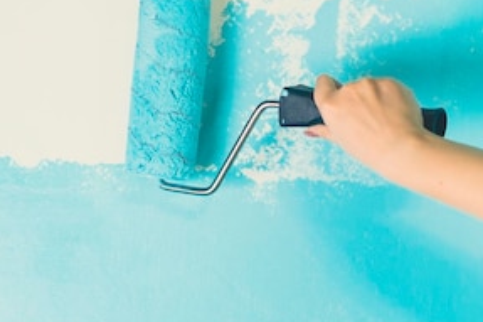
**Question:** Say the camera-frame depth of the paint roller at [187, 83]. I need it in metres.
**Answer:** Roughly 1.102 m

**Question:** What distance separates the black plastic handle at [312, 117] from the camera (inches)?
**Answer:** Roughly 41.8 in

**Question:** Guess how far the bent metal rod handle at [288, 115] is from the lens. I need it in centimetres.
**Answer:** Roughly 107.1 cm

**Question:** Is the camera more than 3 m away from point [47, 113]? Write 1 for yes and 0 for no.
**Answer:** 0

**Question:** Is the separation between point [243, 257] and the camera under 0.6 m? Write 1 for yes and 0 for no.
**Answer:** 0

